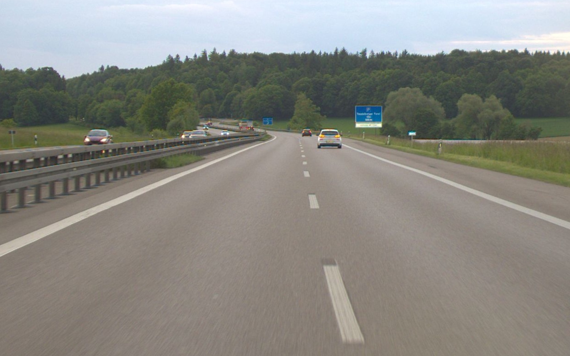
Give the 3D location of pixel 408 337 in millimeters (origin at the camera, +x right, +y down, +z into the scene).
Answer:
(873, 1126, 11206)

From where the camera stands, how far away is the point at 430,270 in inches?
645

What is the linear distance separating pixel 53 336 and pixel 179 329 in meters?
0.94

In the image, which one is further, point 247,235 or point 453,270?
point 247,235

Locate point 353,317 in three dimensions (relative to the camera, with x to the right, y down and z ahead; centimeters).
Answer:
(54, 109, 1245)

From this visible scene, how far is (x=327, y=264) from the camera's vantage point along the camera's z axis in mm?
16973

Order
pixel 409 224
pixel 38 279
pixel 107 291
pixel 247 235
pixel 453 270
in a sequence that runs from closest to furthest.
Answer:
pixel 107 291
pixel 38 279
pixel 453 270
pixel 247 235
pixel 409 224

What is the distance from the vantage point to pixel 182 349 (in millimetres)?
10651

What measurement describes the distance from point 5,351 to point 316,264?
6829 millimetres

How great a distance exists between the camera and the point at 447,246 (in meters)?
19.5

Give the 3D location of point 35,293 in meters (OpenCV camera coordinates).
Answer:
(-2.20, 1.01, 14.04)

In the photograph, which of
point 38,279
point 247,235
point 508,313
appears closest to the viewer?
point 508,313

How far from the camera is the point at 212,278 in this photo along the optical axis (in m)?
15.3

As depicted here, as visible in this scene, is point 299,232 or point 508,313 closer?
point 508,313

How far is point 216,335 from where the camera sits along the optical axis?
11.3 metres

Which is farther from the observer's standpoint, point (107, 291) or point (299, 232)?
point (299, 232)

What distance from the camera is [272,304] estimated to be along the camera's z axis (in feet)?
43.6

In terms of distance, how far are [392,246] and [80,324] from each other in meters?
8.10

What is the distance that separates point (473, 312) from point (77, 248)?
7205mm

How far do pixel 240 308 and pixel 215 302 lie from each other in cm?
44

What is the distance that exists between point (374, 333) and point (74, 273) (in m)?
5.09

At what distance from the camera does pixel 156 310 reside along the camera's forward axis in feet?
41.8

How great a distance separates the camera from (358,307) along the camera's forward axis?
42.8 ft
